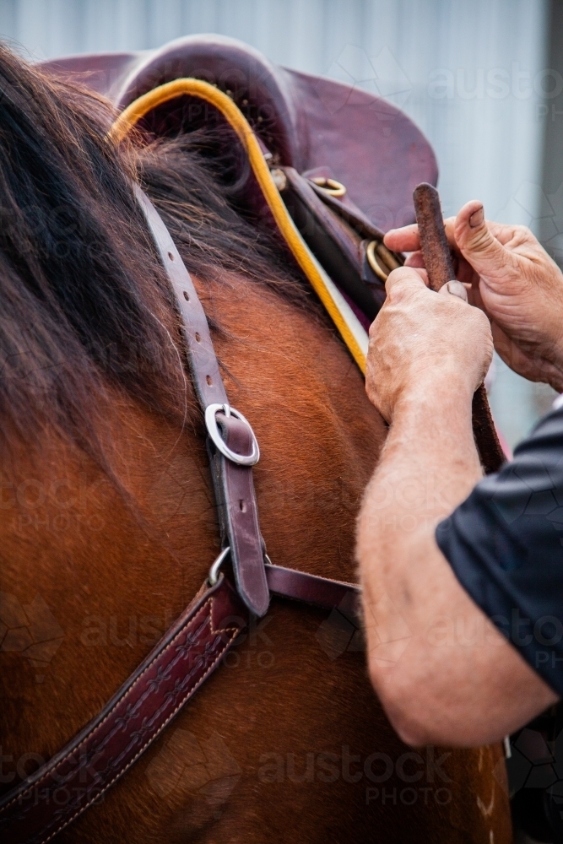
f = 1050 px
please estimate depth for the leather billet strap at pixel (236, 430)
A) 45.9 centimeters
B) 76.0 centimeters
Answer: B
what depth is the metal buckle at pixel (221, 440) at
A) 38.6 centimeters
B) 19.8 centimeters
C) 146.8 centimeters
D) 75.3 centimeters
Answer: D
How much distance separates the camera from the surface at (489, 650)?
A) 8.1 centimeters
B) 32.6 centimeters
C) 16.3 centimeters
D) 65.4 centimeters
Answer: D
